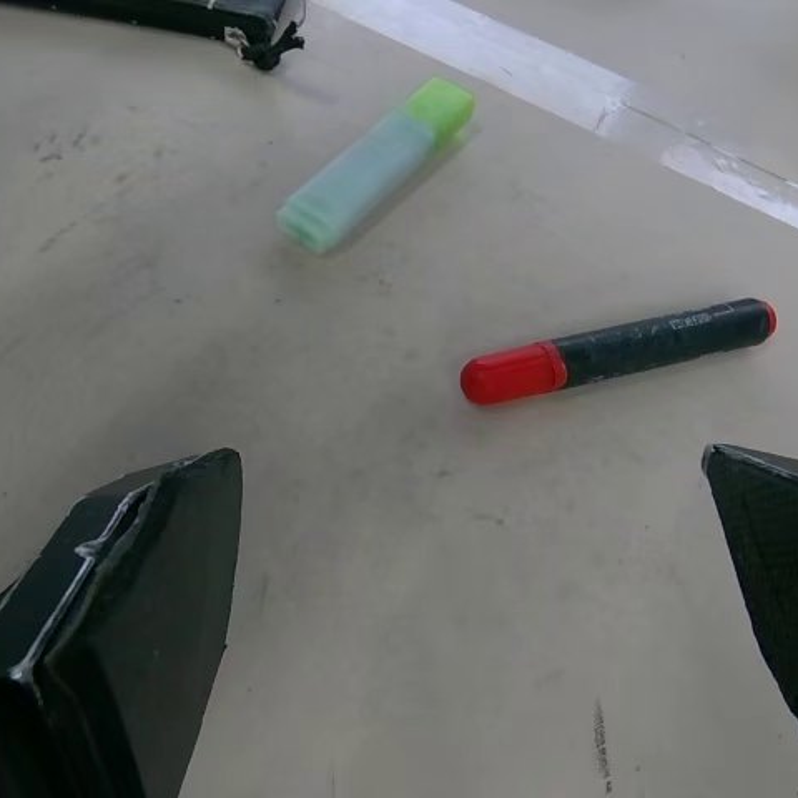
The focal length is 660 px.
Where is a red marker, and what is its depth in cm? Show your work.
Position in the image: (547, 366)
Edges: (613, 327), (623, 374)
Apparent size = sqrt((623 - 613)^2 + (374 - 327)^2) = 48 px
True size ≈ 1.6 cm
Distance = focal length * true size / apparent size = 660 * 1.6 / 48 = 22.0 cm
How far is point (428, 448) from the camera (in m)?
0.201
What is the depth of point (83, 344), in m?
0.208
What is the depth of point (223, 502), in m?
0.094
